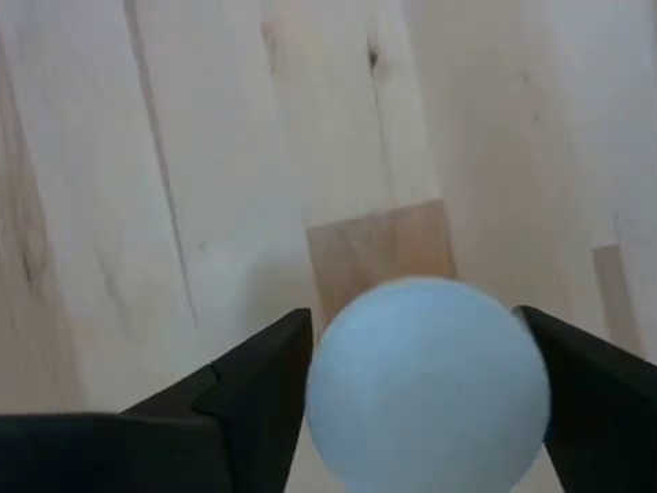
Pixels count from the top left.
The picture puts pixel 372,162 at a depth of fifteen centimetres.
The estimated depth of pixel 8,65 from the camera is sixteen centimetres.
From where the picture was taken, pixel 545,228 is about fourteen centimetres away.
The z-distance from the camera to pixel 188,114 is sixteen centimetres.
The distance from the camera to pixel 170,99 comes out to sixteen centimetres.
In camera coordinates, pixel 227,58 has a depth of fifteen centimetres.
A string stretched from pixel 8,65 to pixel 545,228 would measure nineteen centimetres.
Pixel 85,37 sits sixteen centimetres from the camera.
